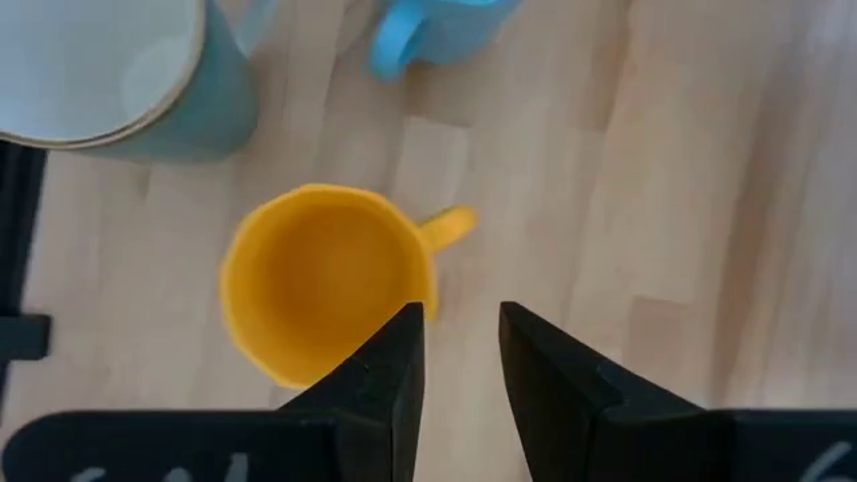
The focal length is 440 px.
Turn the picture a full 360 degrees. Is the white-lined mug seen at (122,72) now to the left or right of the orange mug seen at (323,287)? left
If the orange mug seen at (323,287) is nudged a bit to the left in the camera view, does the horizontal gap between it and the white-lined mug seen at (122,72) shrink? yes
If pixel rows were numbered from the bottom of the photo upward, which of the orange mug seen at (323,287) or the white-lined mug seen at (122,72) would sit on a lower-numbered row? the orange mug
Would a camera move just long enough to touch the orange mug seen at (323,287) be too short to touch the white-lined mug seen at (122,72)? no
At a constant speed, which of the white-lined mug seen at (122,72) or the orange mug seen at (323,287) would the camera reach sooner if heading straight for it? the white-lined mug
